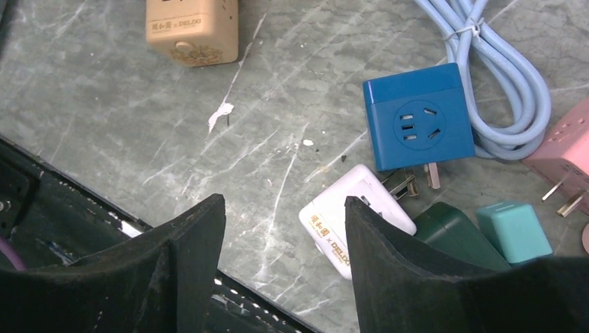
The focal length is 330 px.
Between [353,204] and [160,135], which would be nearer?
[353,204]

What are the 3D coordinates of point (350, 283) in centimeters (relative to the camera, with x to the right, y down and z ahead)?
(4.6, 9.4, 26.8)

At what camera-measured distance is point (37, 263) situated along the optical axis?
327 millimetres

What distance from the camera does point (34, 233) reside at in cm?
33.1

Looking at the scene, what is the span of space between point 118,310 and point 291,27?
10.42 inches

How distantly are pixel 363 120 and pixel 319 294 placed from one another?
148 mm

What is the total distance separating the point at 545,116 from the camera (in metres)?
0.20

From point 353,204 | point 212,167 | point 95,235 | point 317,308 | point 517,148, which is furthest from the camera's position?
point 95,235

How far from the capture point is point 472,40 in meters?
0.22

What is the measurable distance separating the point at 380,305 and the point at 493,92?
22.6cm

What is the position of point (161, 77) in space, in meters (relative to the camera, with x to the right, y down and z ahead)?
(-0.123, -0.083, 0.306)

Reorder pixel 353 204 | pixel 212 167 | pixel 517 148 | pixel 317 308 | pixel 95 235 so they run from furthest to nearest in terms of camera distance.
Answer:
1. pixel 95 235
2. pixel 212 167
3. pixel 317 308
4. pixel 517 148
5. pixel 353 204

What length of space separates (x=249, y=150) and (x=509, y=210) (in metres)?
0.20

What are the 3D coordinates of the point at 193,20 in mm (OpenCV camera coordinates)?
(-72, -104, 233)

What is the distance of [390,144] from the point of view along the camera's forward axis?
20.4 cm

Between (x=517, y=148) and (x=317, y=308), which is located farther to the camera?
(x=317, y=308)

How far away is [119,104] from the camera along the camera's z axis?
1.036 ft

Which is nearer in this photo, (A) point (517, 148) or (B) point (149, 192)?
(A) point (517, 148)

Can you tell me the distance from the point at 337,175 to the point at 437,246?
0.10 meters

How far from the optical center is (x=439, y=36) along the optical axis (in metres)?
0.25

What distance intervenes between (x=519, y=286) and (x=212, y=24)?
0.24 meters

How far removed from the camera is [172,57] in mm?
264

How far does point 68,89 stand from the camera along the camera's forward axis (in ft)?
1.08
